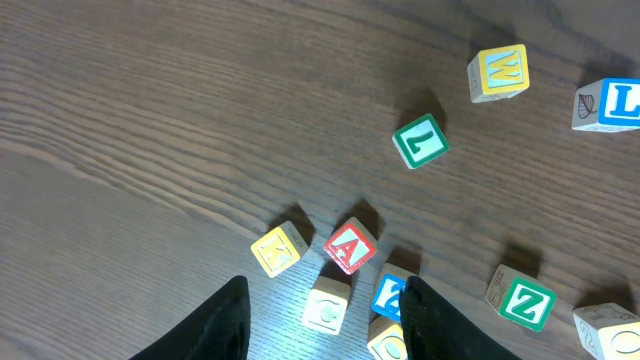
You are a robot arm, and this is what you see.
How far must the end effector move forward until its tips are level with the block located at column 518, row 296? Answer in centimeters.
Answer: Roughly 9.3 centimetres.
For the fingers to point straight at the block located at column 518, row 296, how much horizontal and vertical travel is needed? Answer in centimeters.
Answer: Right: 13.5 centimetres, down: 9.6 centimetres.
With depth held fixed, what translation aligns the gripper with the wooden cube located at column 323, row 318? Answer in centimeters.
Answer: Right: 0.1 centimetres, down: 12.9 centimetres.
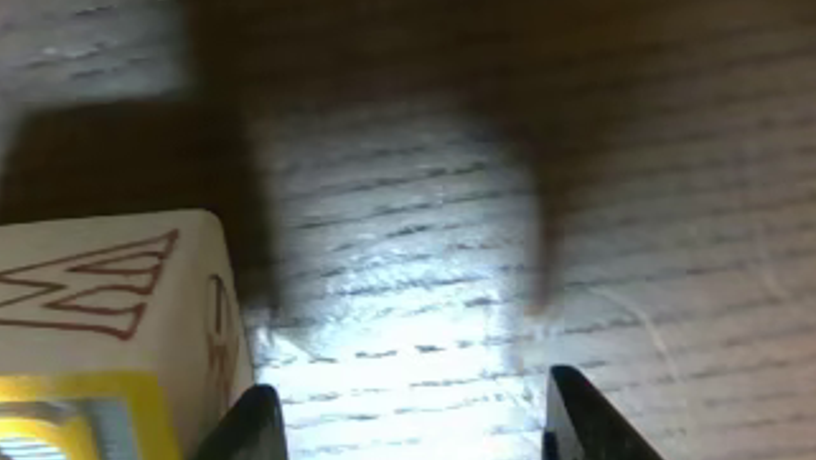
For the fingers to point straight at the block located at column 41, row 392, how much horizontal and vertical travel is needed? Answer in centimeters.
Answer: Left: 3.2 centimetres, up: 1.9 centimetres.
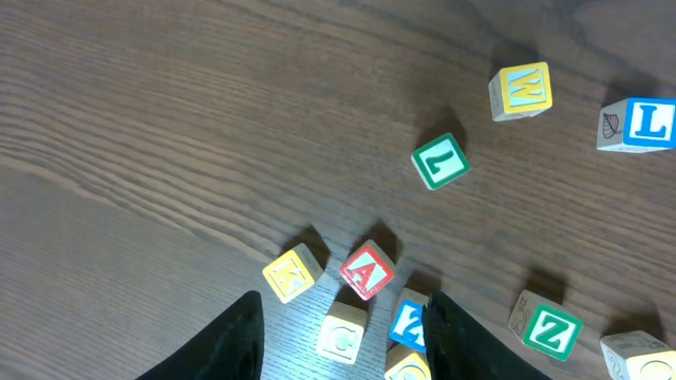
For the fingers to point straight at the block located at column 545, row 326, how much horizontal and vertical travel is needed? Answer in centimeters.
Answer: Right: 13.5 centimetres, down: 10.6 centimetres.
